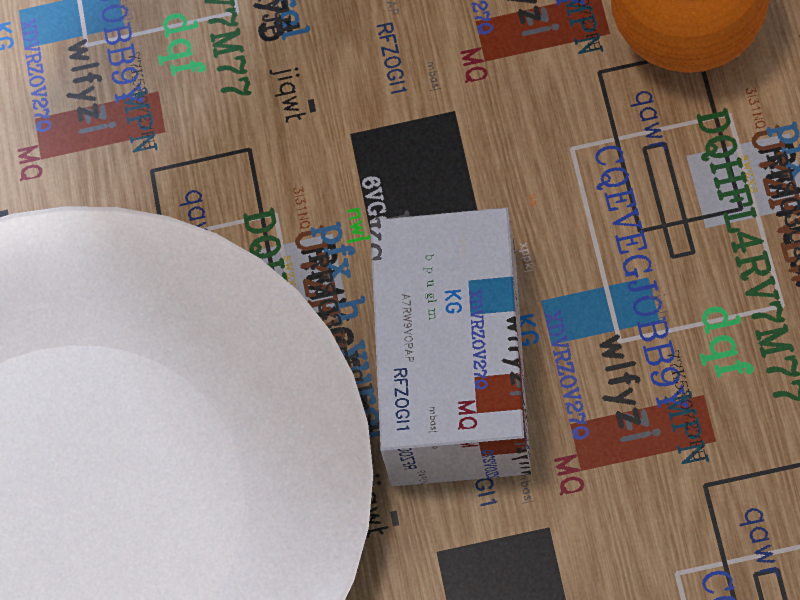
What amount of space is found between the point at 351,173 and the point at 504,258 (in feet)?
0.328

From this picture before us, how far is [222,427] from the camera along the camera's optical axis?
1.183 m

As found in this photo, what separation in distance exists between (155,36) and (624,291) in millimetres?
242

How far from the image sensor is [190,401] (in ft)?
3.903

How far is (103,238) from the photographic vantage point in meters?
1.209

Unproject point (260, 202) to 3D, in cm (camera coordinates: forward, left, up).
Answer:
(123.2, 5.9, 4.1)

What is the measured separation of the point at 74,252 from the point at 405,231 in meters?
0.143

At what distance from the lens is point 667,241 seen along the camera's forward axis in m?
1.202

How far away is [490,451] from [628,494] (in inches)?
2.35

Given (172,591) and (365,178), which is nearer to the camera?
(172,591)

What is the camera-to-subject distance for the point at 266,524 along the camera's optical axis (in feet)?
3.800

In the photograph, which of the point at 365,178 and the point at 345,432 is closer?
the point at 345,432

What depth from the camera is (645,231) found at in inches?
47.44

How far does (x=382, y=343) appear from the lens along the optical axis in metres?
1.154

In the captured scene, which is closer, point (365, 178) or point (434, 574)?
point (434, 574)

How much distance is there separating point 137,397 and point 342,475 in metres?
0.100

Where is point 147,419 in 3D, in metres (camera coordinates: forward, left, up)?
(1.188, 0.103, -0.049)

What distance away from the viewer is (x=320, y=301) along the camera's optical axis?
3.963 feet

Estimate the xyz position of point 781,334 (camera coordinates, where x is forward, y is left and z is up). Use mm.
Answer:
(1177, -154, -14)

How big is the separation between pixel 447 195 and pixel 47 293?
0.172 metres

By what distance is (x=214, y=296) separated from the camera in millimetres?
1196
